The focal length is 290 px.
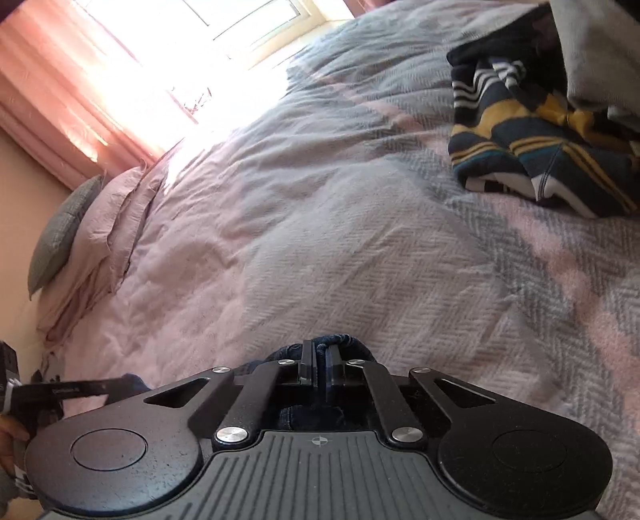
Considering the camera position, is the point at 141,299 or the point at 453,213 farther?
the point at 141,299

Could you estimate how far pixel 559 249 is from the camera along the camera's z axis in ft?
0.523

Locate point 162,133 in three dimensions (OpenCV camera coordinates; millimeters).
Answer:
(-888, -830, 1409)

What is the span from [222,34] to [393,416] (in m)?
2.562

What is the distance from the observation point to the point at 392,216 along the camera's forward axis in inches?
9.73

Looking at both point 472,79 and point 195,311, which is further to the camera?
point 195,311

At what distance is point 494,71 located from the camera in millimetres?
217

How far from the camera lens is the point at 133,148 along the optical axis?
1397 mm

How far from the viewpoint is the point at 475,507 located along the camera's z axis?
35mm

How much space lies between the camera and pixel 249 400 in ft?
0.237

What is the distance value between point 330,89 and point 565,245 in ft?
1.807

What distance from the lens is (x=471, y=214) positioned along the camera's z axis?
0.217 metres

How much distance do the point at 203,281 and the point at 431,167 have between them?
0.341m

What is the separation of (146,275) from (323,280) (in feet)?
1.468

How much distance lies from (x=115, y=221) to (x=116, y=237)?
62 millimetres

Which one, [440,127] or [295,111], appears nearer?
[440,127]

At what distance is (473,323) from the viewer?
0.571 feet

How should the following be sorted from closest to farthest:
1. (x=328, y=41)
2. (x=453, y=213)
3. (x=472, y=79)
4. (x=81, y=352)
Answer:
(x=453, y=213), (x=472, y=79), (x=81, y=352), (x=328, y=41)

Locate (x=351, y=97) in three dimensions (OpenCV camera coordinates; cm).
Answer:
(6.1, -32.1, 46.4)

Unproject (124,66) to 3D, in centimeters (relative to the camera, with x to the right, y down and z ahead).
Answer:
(-104.7, -114.8, 106.0)

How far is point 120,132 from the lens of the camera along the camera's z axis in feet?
4.274

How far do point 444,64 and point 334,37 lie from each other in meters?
0.628

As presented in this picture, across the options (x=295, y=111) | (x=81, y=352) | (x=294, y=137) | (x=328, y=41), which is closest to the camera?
(x=294, y=137)
